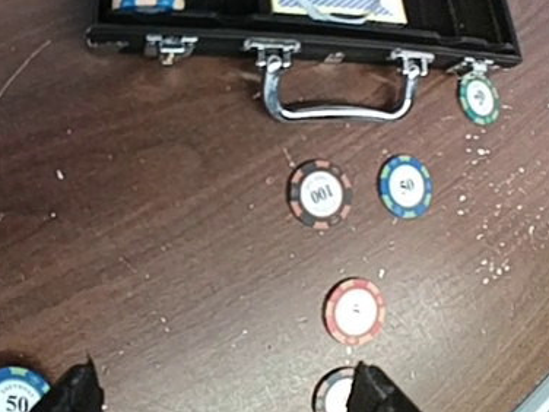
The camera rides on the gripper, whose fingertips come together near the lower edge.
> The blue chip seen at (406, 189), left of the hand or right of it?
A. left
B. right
B
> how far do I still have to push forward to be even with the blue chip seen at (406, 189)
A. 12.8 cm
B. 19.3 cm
B
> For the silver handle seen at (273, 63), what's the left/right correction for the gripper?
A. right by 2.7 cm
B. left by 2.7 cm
A
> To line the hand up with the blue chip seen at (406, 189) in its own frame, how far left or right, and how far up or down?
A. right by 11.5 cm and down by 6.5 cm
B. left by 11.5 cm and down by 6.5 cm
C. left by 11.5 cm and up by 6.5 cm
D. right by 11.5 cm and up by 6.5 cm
A
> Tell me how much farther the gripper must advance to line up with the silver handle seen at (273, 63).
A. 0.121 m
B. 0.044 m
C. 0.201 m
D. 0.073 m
C
